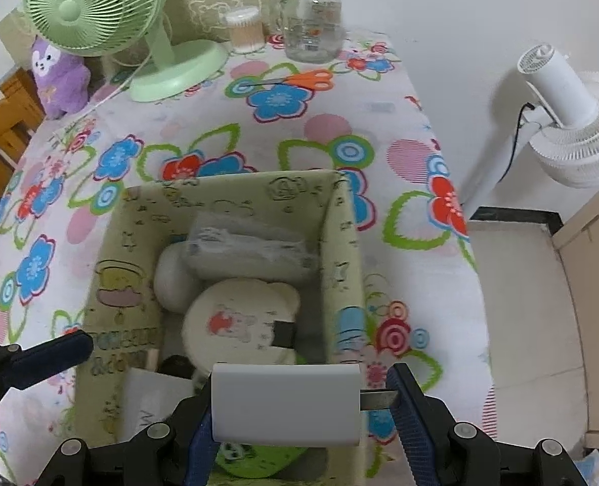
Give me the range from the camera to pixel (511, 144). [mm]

Roughly 517 millimeters from the viewpoint.

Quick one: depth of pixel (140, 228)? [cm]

Depth: 20.4 centimeters.

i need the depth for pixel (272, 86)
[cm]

Estimated at 39.1 centimeters.

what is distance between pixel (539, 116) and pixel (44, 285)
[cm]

Roughly 82.0 centimeters in a straight line.

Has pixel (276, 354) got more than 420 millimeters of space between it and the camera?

no

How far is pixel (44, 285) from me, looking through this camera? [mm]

I'd say 280 millimeters.

